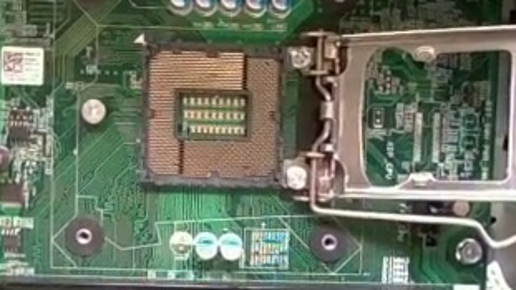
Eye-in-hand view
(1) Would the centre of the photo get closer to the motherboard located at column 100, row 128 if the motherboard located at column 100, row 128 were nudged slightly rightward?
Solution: yes
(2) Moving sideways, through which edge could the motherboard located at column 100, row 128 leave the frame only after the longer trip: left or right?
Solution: right
